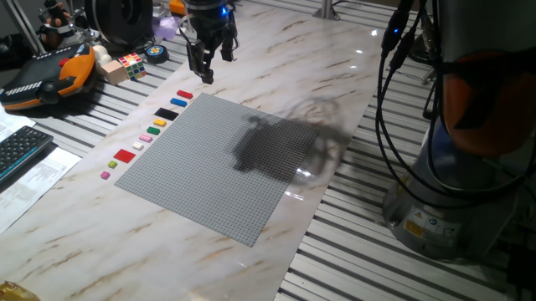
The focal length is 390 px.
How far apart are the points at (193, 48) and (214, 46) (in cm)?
5.4
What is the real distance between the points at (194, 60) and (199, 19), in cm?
7.6
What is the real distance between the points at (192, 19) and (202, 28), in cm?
2.5
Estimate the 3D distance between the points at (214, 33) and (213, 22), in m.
0.045
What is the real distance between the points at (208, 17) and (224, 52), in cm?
14.9
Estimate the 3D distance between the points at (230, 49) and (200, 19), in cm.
13.6
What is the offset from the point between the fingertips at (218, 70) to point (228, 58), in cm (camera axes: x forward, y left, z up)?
2.3, -1.9, 3.1
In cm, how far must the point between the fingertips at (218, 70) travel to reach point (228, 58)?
4.3
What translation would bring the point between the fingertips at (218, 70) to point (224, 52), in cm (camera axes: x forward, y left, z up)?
1.3, -1.3, 4.3
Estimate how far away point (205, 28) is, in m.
0.712
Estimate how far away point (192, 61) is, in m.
0.743
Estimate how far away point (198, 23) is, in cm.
70.8
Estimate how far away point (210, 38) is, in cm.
74.2
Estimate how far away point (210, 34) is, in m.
0.738
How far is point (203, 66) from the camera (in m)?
0.759
